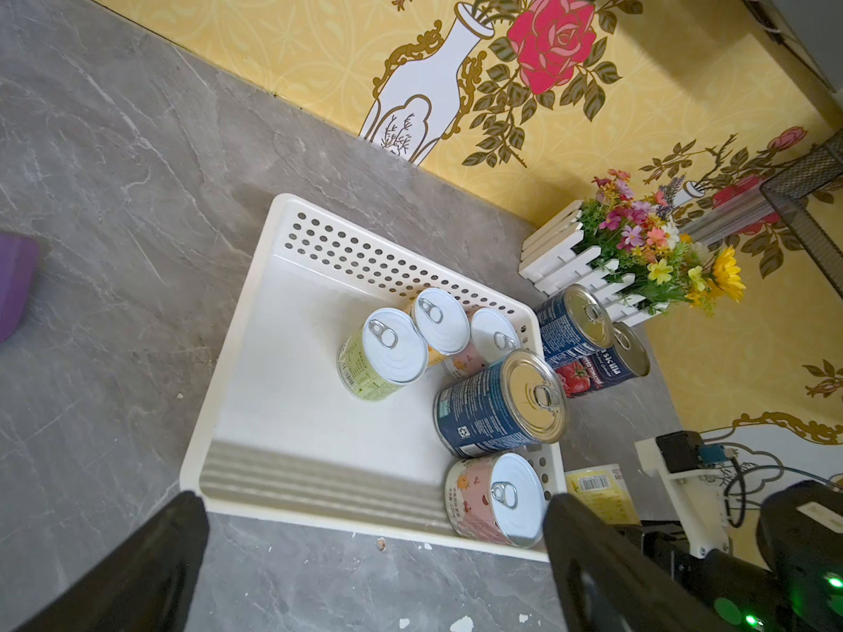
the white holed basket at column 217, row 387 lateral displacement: 0.103 metres left
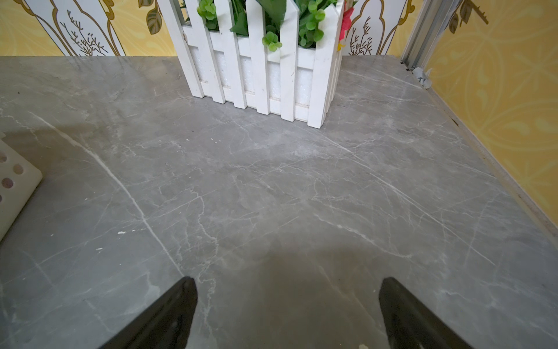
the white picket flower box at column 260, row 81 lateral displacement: 0.032 metres left
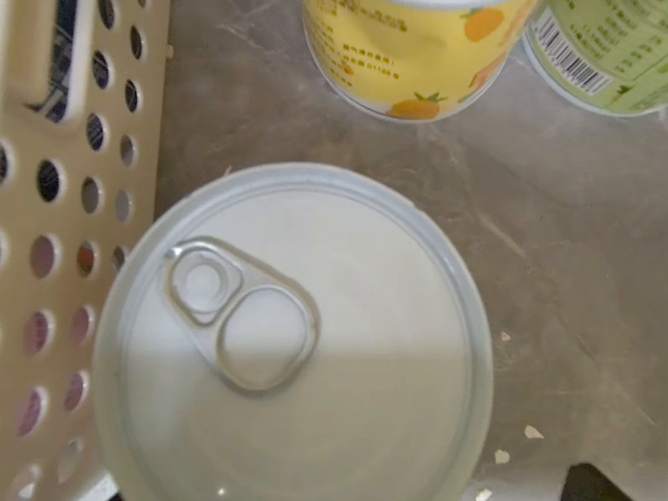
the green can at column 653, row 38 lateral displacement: 0.078 metres right
